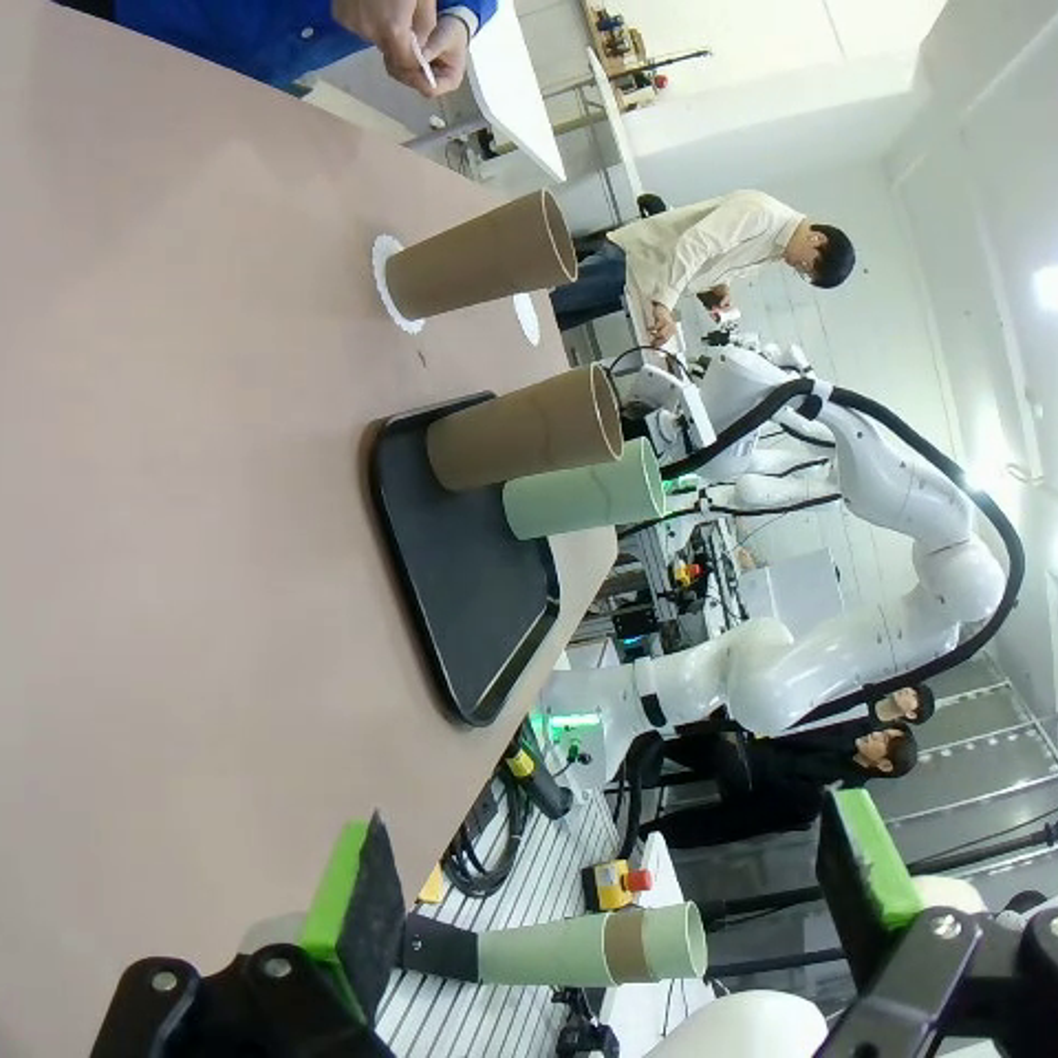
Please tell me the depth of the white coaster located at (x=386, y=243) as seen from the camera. ~67.9 cm
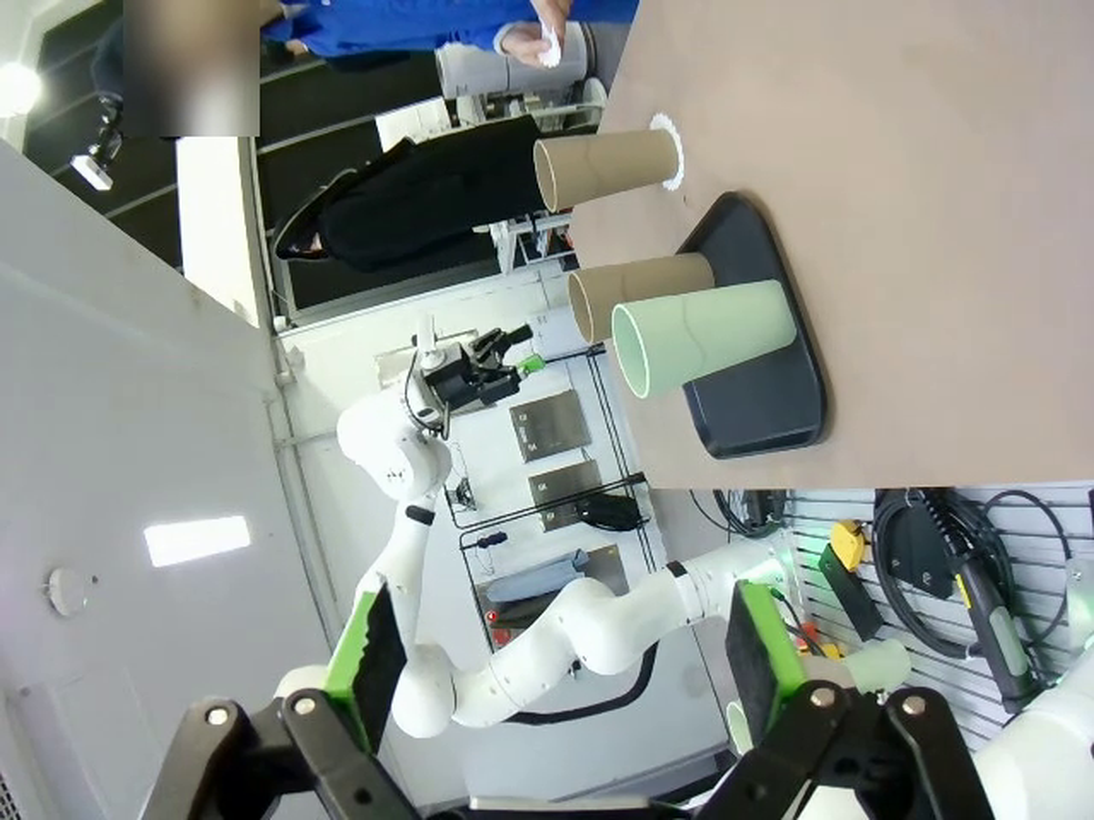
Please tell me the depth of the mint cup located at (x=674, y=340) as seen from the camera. ~51.1 cm
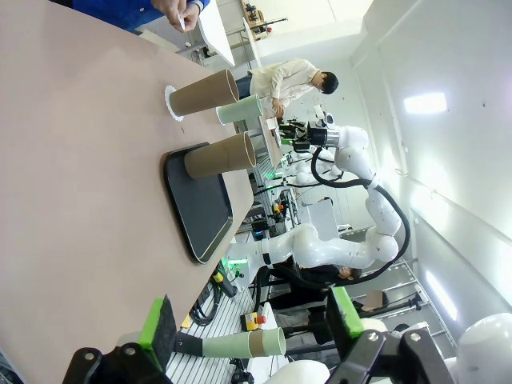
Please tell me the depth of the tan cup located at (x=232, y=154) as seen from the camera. ~63.6 cm
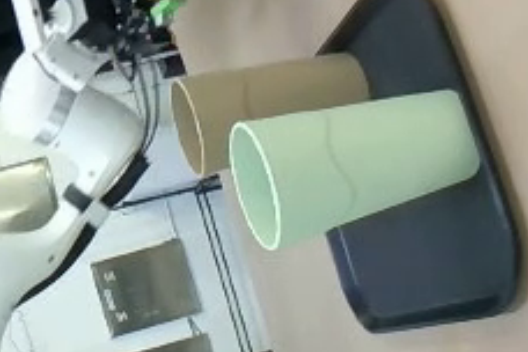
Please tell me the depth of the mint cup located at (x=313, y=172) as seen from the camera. ~51.1 cm
